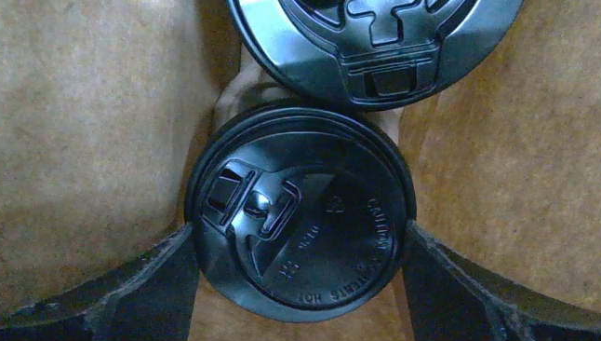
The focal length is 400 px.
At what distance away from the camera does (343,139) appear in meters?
0.131

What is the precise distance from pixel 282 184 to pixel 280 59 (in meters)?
0.040

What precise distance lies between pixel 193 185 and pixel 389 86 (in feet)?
0.233

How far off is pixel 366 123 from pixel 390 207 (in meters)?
0.030

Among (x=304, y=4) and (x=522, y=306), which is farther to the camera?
(x=304, y=4)

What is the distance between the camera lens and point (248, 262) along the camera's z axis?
13.8 centimetres

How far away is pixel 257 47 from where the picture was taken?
116mm

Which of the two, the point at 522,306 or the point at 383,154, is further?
the point at 383,154

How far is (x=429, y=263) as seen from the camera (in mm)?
102

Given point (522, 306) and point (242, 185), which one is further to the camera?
point (242, 185)

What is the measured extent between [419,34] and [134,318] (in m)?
0.101

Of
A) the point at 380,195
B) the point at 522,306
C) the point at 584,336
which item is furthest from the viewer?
the point at 380,195

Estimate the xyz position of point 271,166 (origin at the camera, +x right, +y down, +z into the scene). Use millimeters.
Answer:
(-10, -1, 132)

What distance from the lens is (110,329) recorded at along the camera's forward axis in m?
0.063

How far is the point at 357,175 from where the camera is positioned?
0.134m

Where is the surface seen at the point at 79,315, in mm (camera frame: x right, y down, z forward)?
(-38, 25, 68)

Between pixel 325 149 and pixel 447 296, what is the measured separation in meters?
0.065

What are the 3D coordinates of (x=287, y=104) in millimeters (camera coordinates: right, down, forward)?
(-4, -21, 131)

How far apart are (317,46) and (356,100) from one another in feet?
0.067

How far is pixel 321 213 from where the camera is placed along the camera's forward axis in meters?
0.137

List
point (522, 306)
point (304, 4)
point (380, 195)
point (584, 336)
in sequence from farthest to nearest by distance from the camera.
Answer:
point (380, 195) > point (304, 4) > point (522, 306) > point (584, 336)

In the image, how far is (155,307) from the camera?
8.2 cm

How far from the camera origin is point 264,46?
0.381 feet
